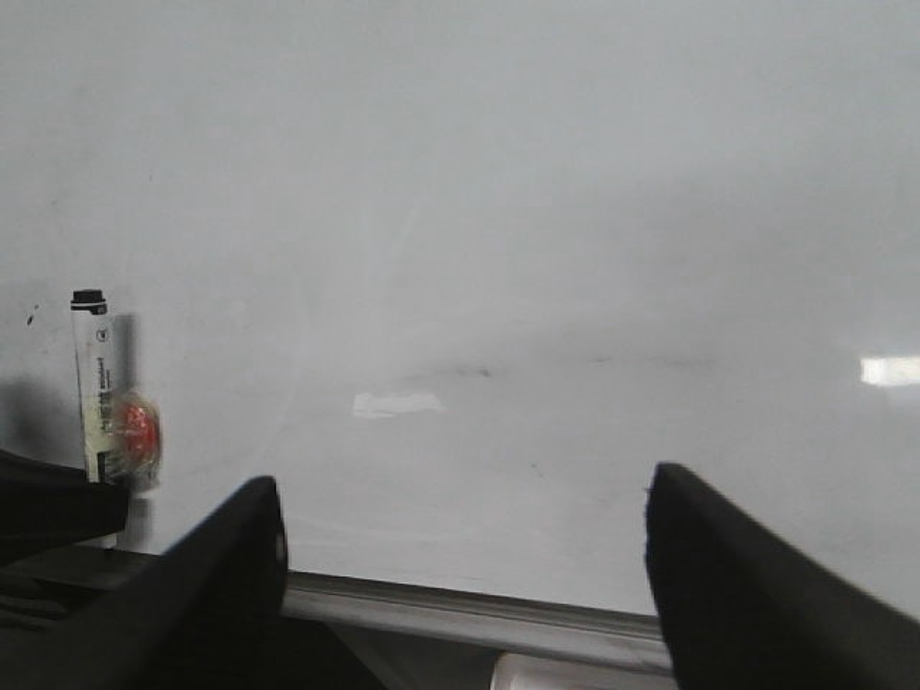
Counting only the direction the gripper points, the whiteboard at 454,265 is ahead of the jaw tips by 180 mm.
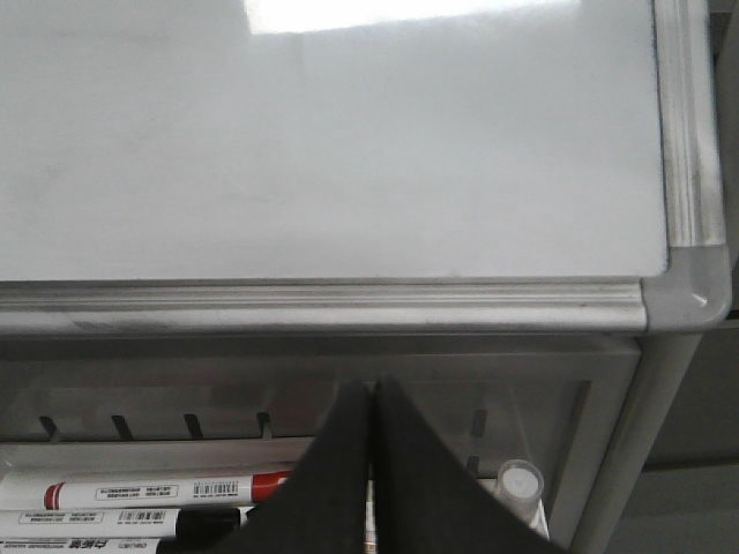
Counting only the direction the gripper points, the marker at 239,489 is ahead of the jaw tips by 147 mm.
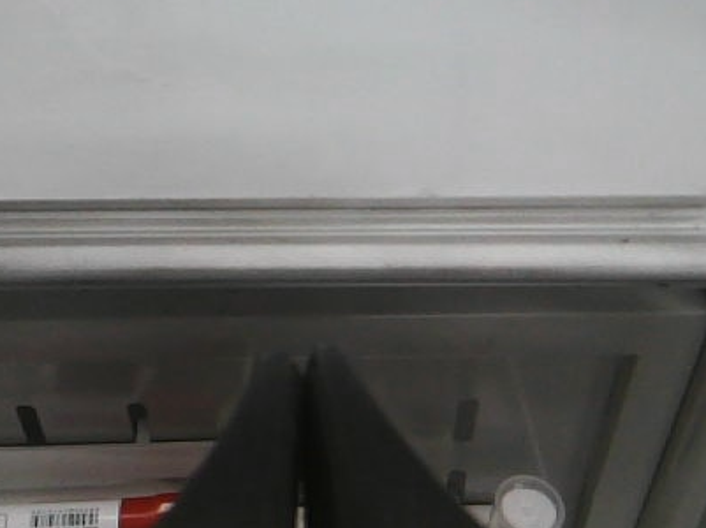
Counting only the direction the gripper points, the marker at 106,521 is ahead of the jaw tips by 147 mm.
